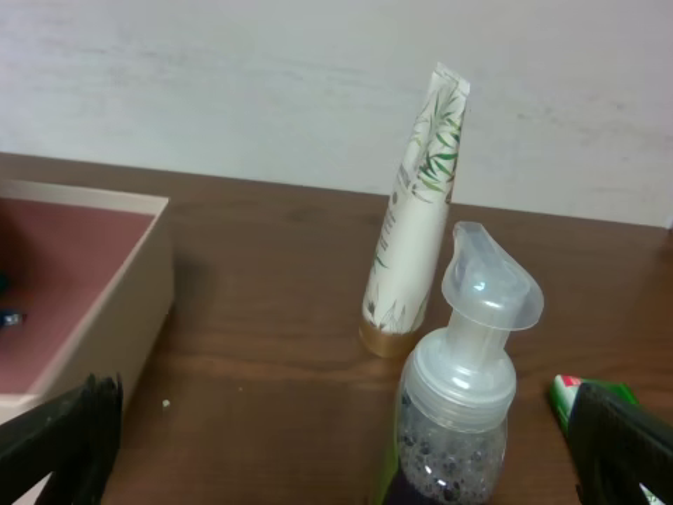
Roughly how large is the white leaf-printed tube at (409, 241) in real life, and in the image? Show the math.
Real size ≈ 20.7 cm
Edge pixels: (382, 356), (450, 70)
Size in the image = sqrt((450 - 382)^2 + (356 - 70)^2) = 294 px
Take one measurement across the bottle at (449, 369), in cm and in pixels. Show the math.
Real size ≈ 4.1 cm
Edge pixels: (409, 359), (515, 386)
Size in the image = sqrt((515 - 409)^2 + (386 - 359)^2) = 109 px
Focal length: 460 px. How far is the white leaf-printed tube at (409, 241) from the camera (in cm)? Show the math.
Depth = focal length * real size / size in the image = 460 * 20.7 / 294 = 32.4 cm
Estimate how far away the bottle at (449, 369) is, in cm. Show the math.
Depth = focal length * real size / size in the image = 460 * 4.1 / 109 = 17.3 cm
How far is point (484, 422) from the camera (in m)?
0.17
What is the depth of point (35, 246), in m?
0.35
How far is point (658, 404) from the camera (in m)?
0.35
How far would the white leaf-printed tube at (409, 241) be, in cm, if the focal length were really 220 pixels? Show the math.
Depth = focal length * real size / size in the image = 220 * 20.7 / 294 = 15.5 cm
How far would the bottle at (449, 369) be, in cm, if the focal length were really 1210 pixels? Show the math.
Depth = focal length * real size / size in the image = 1210 * 4.1 / 109 = 45.5 cm
